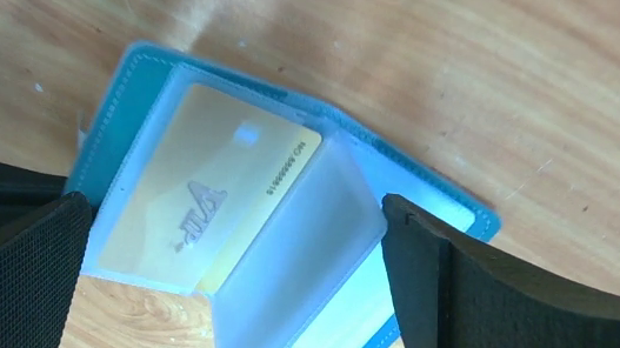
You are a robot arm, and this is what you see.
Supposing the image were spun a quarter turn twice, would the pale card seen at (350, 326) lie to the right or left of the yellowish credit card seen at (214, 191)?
left

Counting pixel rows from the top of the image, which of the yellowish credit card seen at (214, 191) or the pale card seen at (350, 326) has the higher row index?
the pale card

